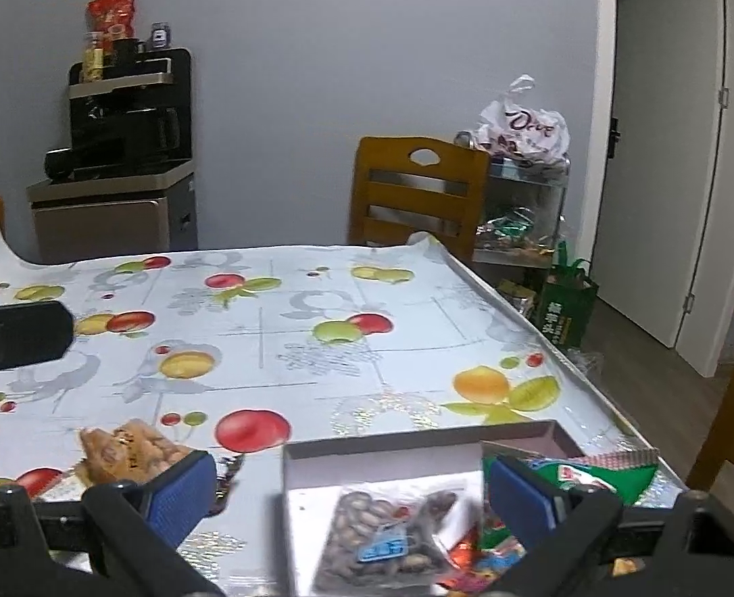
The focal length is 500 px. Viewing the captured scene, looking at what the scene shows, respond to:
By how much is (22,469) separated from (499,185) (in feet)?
4.743

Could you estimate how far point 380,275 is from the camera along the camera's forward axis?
2.349ft

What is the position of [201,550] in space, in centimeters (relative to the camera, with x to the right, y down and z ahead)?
(-9.9, 14.9, 26.2)

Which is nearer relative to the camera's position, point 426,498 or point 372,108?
point 426,498

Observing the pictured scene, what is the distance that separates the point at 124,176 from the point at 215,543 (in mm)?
1143

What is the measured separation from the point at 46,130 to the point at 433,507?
5.619ft

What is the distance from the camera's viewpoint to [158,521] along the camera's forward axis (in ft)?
0.290

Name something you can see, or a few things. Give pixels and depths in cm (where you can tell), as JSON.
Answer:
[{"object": "green packet", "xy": [595, 476]}, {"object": "coffee machine", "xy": [122, 117], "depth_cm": 126.7}, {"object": "shallow grey box", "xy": [406, 449], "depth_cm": 32.0}]

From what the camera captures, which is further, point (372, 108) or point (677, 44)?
point (677, 44)

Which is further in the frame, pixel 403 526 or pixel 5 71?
pixel 5 71

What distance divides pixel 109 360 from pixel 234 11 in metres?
1.292

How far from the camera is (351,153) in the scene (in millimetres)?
1530

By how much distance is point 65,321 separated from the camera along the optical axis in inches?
5.54

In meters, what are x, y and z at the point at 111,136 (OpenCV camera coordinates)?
(-0.754, -0.501, 1.314)

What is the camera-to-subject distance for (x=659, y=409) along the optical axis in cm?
177.1

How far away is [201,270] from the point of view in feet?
2.344

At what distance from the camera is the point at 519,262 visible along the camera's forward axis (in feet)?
4.851

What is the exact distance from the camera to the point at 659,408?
5.812 feet
